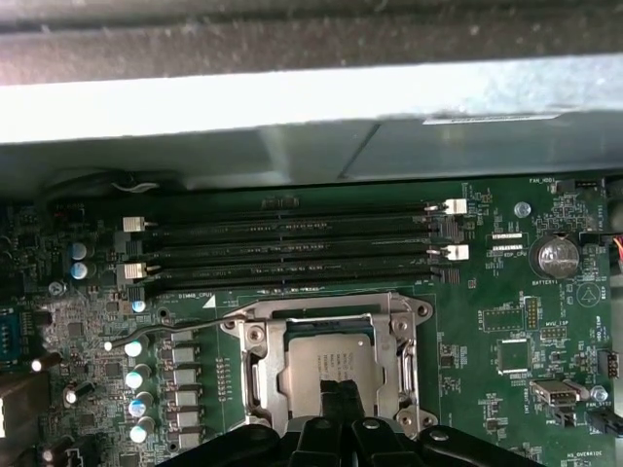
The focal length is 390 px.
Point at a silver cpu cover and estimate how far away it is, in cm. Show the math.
Location: (284, 367)
Edges: (241, 370), (416, 364)
Apparent span = √((416 - 241)² + (370 - 364)²) = 175 px
Real span ≈ 8.3 cm
Distance = focal length · real span / apparent span = 390 · 8.3 / 175 = 18.5 cm
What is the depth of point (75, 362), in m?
0.19
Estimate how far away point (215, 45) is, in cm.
3.7
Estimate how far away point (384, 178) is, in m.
0.18
